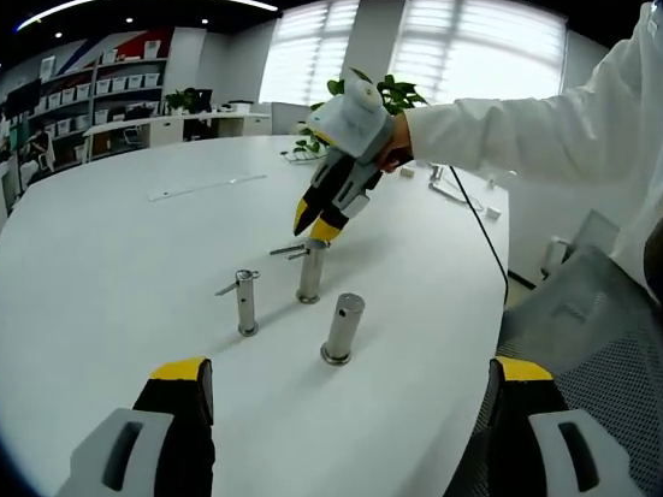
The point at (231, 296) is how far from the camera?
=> About 9.7 inches.
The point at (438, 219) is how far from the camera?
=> About 22.3 inches.
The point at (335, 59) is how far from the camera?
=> About 104.9 inches.
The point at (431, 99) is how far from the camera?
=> About 82.3 inches.
